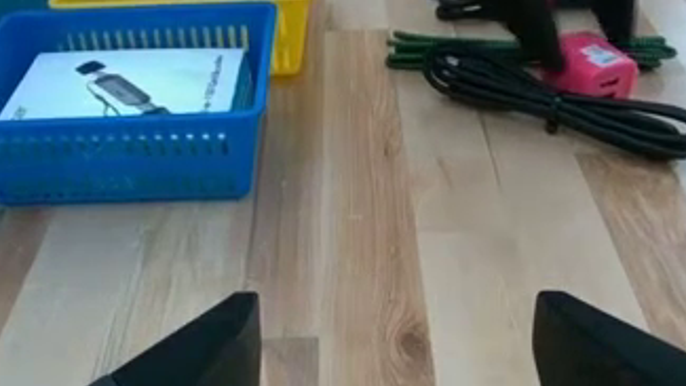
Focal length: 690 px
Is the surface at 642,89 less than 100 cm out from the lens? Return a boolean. True
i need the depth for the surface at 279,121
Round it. Around 39 cm
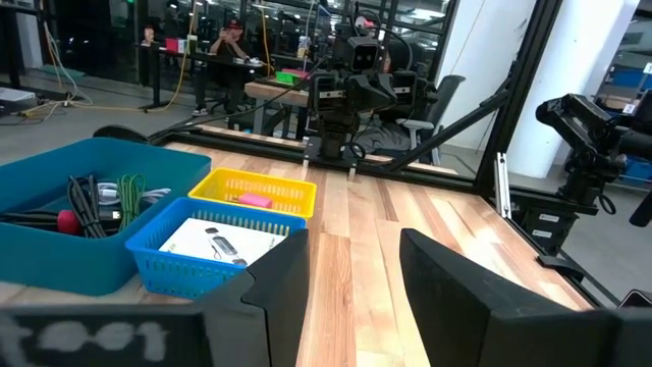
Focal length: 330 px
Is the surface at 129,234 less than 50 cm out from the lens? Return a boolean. True
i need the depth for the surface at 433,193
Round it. Around 74 cm
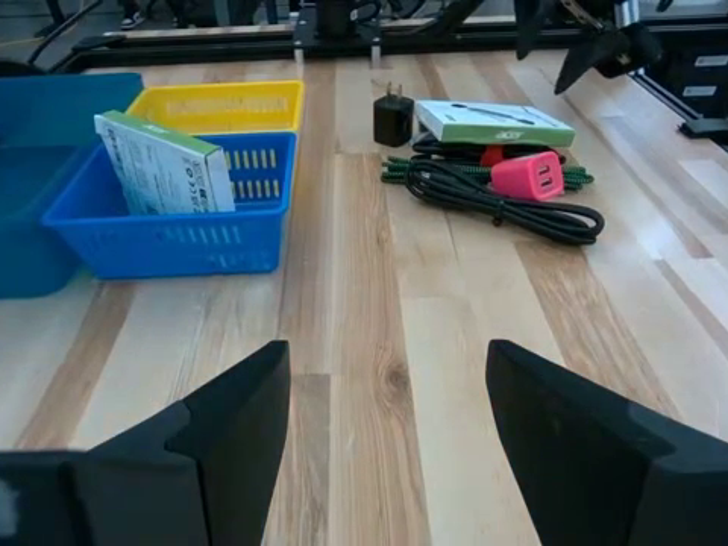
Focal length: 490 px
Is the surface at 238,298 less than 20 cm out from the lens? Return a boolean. False
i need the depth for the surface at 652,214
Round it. Around 39 cm
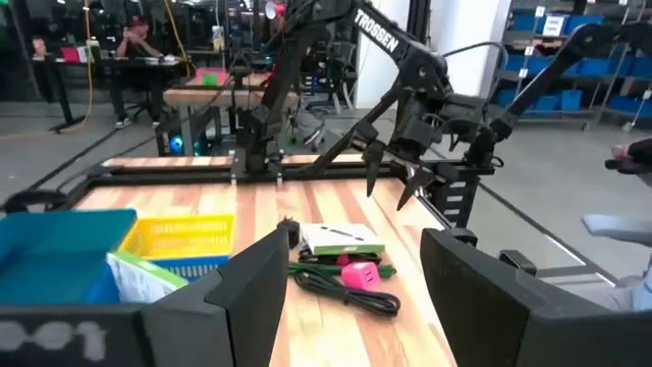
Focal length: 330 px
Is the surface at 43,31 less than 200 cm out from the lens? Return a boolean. False
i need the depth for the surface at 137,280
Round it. Around 37 cm
